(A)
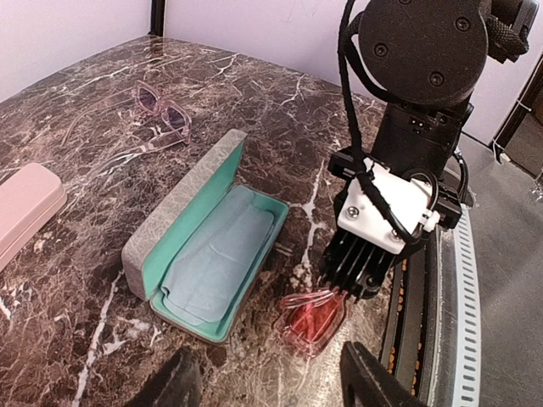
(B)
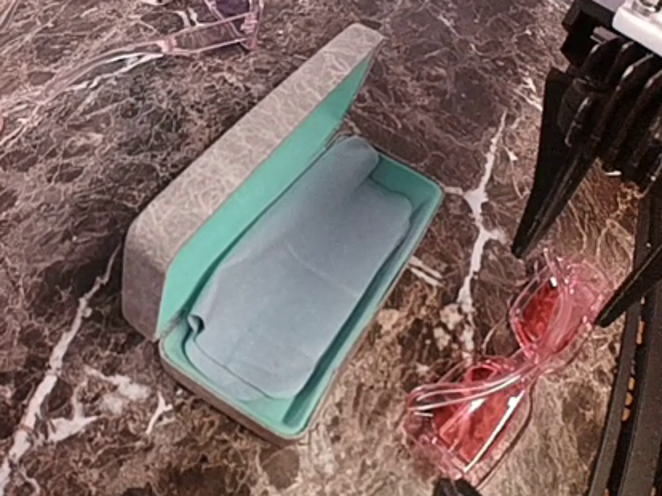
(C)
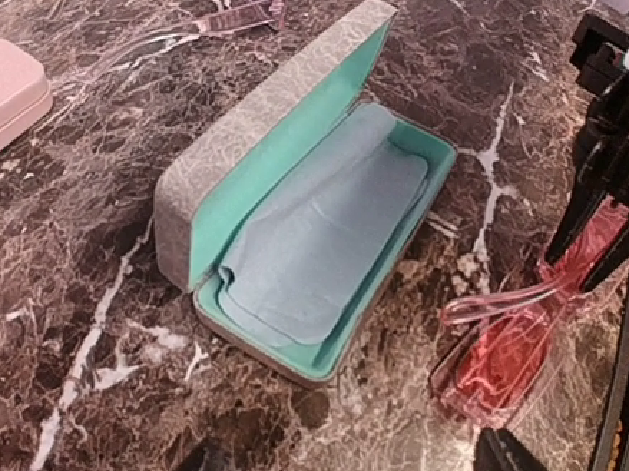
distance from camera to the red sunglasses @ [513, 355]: 8.5 inches
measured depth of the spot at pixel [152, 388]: 7.4 inches
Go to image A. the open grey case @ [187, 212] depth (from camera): 8.0 inches
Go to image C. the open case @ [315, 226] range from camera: 9.3 inches
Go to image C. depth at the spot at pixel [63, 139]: 9.9 inches
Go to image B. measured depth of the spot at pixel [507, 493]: 8.4 inches
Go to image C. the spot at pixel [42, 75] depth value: 9.4 inches
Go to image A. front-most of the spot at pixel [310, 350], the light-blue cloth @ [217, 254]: the spot at pixel [310, 350]
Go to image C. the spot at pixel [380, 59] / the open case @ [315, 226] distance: 6.4 inches
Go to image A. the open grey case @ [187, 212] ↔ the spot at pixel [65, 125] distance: 12.2 inches
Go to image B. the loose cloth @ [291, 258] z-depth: 9.8 inches
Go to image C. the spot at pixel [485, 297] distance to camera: 9.2 inches
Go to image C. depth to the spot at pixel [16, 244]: 8.3 inches
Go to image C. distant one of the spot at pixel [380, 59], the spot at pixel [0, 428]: the spot at pixel [380, 59]
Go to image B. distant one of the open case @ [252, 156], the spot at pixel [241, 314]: the spot at pixel [241, 314]
